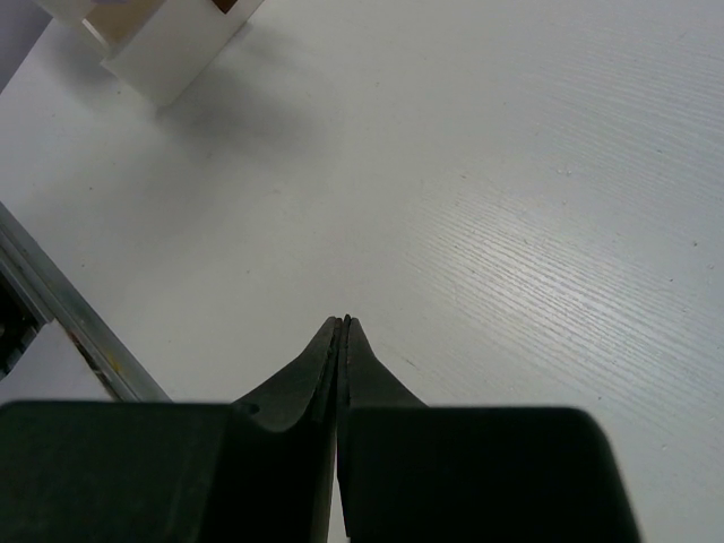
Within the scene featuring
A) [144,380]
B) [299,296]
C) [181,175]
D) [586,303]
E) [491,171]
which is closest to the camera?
[586,303]

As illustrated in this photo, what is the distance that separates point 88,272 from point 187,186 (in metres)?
0.150

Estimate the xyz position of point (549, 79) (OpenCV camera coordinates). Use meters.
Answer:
(0.144, -0.153, 0.339)

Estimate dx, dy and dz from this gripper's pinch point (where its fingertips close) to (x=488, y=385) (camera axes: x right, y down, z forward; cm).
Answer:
(9.1, 5.6, 14.9)

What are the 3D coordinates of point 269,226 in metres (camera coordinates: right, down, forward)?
(-0.084, -0.047, 0.403)

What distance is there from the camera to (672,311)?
0.884 ft

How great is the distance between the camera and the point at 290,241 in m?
0.391

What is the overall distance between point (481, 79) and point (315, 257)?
201 mm

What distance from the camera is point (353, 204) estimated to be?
37.6cm

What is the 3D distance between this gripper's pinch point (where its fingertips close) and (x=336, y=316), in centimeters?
20.6

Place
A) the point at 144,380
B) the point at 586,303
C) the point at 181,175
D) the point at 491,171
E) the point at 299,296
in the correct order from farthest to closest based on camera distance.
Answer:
the point at 181,175, the point at 144,380, the point at 299,296, the point at 491,171, the point at 586,303

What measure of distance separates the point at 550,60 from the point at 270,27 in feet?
0.970

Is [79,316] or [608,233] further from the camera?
[79,316]

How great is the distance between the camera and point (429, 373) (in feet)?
1.033

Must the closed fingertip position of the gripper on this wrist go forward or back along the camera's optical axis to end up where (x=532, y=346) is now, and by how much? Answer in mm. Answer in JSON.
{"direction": "forward", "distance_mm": 145}

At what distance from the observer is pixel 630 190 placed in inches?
11.67

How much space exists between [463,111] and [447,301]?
159 mm

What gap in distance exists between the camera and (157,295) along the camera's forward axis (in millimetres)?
434

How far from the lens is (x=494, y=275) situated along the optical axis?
31.6 centimetres

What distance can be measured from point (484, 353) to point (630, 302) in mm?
97

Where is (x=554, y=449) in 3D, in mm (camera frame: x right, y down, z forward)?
(13, 12, 31)

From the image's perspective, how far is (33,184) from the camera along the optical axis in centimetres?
56.8

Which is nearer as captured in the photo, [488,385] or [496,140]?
[488,385]

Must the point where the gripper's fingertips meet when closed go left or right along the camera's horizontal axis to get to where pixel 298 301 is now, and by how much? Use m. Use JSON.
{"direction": "left", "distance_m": 0.048}

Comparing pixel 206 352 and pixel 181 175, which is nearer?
pixel 206 352

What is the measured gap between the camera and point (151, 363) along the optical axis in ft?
1.360

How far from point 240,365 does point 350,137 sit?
222 millimetres
